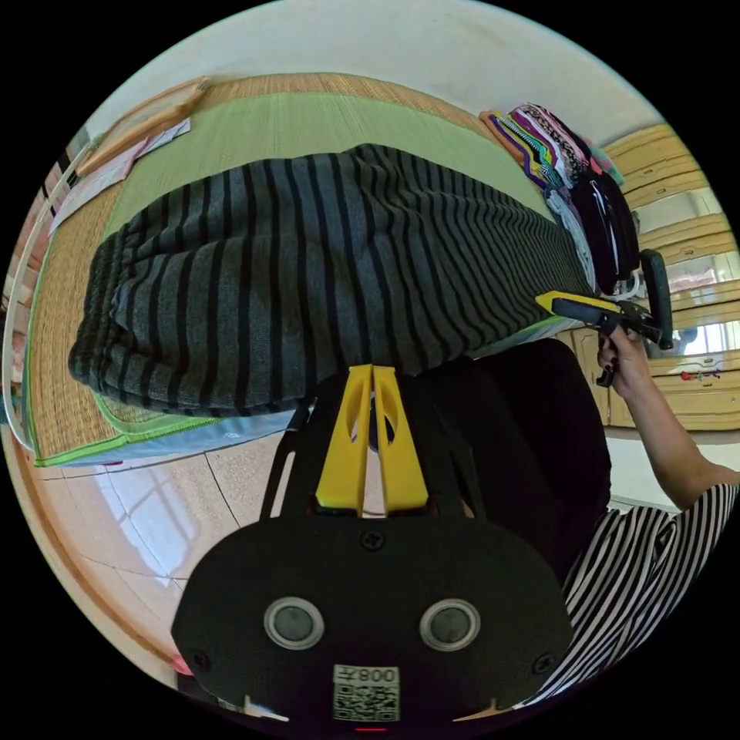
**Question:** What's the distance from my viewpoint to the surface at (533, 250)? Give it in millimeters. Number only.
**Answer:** 371

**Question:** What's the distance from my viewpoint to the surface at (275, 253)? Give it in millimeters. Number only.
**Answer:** 190

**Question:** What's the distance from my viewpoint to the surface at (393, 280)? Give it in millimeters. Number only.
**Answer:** 229

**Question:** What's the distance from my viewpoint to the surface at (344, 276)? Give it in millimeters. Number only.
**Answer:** 216

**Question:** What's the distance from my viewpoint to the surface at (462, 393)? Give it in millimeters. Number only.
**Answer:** 249

